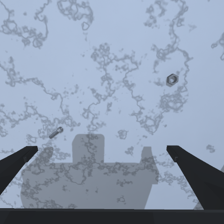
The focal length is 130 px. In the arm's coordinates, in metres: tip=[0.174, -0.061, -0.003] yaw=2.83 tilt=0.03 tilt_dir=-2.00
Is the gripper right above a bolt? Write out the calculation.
Bolt: pixel (56, 132)
Going straight down, the gripper lands at: (104, 126)
Gap right in the image ≈ -0.056 m
Gap up in the image ≈ -0.005 m
Image right, in the arm's axes = (cos(yaw), sin(yaw)) = (cos(2.83), sin(2.83)) = (-0.952, 0.307)
Image up, in the arm's axes = (-sin(yaw), cos(yaw)) = (-0.307, -0.952)
Move = gap right * image right + gap up * image up = -0.056 * (-0.952, 0.307) + (-0.005) * (-0.307, -0.952) = (0.055, -0.012) m
Target = tip + move = (0.174, -0.061) + (0.055, -0.012) = (0.229, -0.073) m
Length of the move = sqrt(0.055^2 + (-0.012)^2) = 0.056 m
Lined up (within 0.02 m)? 0.056 >= 0.02, so no
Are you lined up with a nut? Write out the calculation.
Nut: pixel (175, 80)
Going straight down, the gripper lands at: (104, 126)
Gap right in the image ≈ 0.076 m
Gap up in the image ≈ 0.052 m
Image right, in the arm's axes = (cos(yaw), sin(yaw)) = (cos(2.83), sin(2.83)) = (-0.952, 0.307)
Image up, in the arm's axes = (-sin(yaw), cos(yaw)) = (-0.307, -0.952)
Move = gap right * image right + gap up * image up = 0.076 * (-0.952, 0.307) + 0.052 * (-0.307, -0.952) = (-0.088, -0.026) m
Target = tip + move = (0.174, -0.061) + (-0.088, -0.026) = (0.086, -0.087) m
Length of the move = sqrt((-0.088)^2 + (-0.026)^2) = 0.092 m
Lined up (within 0.02 m)? 0.092 >= 0.02, so no
